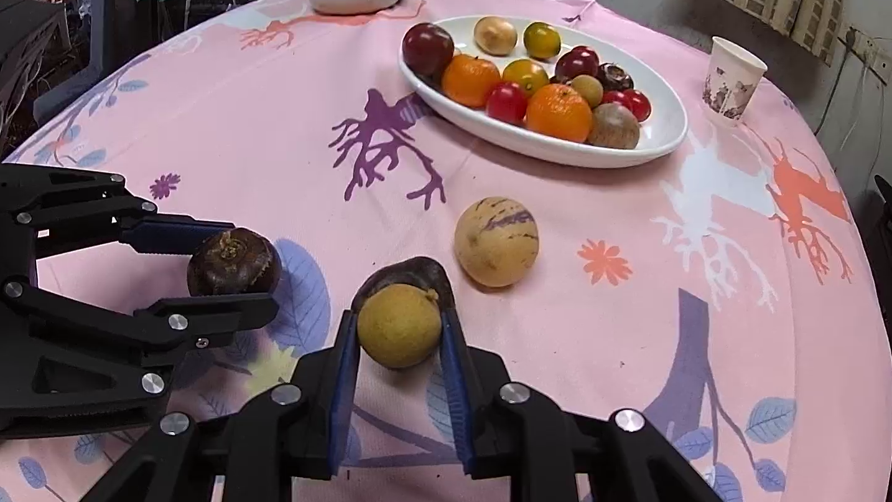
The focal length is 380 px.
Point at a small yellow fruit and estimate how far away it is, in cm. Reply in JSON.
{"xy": [400, 326], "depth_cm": 10.4}
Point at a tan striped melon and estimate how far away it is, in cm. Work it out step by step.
Pixel: (497, 250)
Edges: (496, 197), (496, 289)
Span in the image = 289 - 197 = 92 px
Real span: about 4.2 cm
Distance from the camera = focal length * real span / span in the image = 380 * 4.2 / 92 = 17.3 cm
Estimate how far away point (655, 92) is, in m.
0.287
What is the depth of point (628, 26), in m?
0.445
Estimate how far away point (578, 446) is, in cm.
6.4
